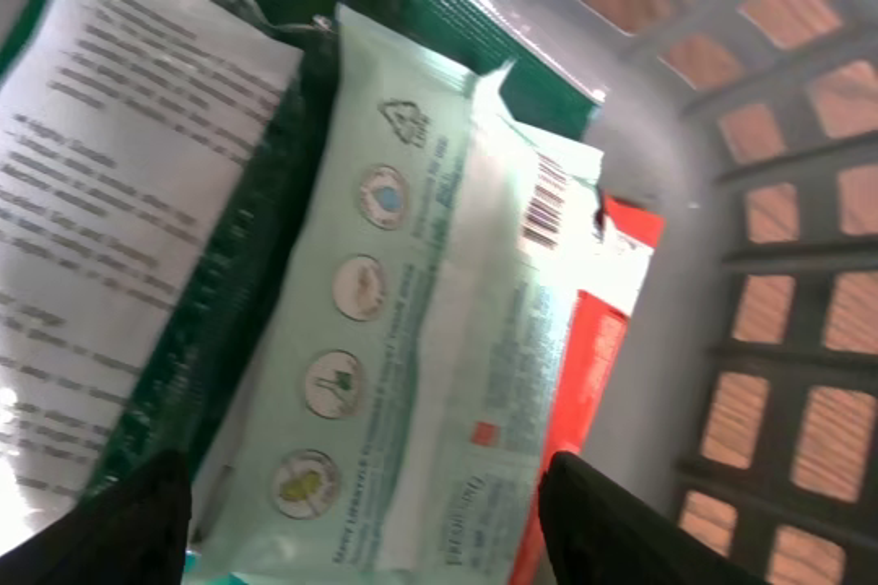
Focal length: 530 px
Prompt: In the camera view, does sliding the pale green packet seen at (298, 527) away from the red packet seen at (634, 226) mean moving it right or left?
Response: left

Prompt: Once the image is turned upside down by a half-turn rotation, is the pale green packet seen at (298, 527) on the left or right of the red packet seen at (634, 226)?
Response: right

